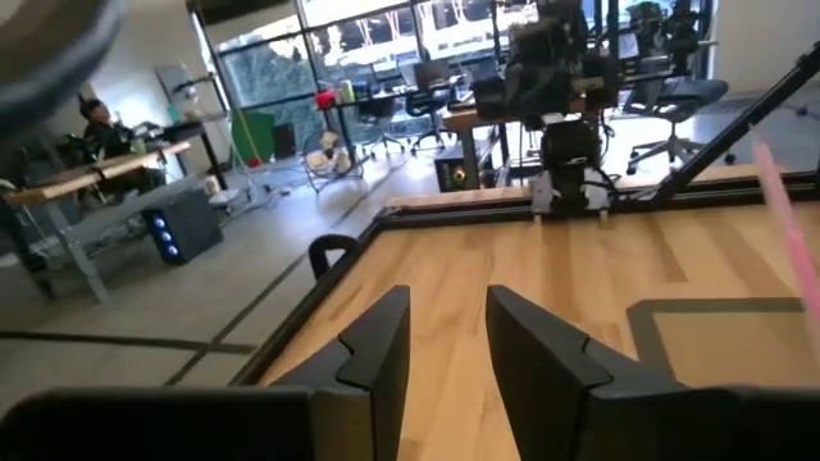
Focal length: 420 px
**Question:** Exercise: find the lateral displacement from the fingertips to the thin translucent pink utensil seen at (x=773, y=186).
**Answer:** 18.7 cm to the right.

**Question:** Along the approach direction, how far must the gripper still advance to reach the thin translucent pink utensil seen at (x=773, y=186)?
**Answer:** 12.5 cm.

